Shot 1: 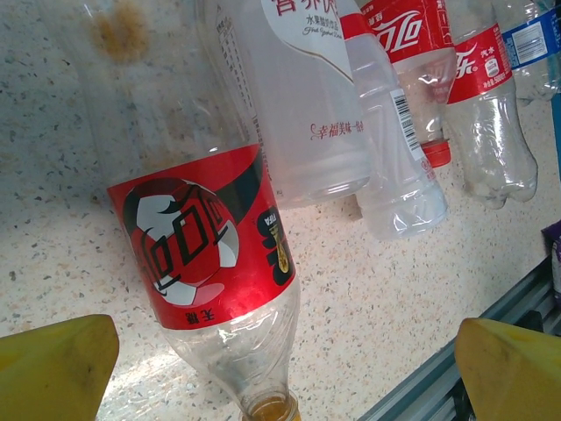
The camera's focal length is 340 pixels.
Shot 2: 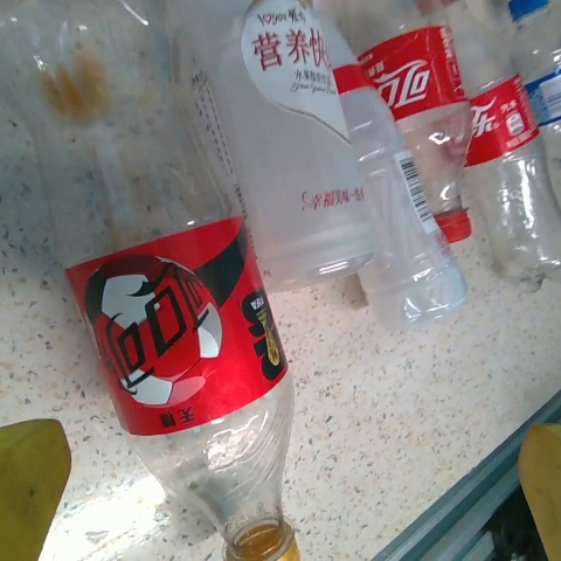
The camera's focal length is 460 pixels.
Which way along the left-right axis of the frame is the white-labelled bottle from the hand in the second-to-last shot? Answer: right
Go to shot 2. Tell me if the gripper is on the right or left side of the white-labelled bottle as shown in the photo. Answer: left
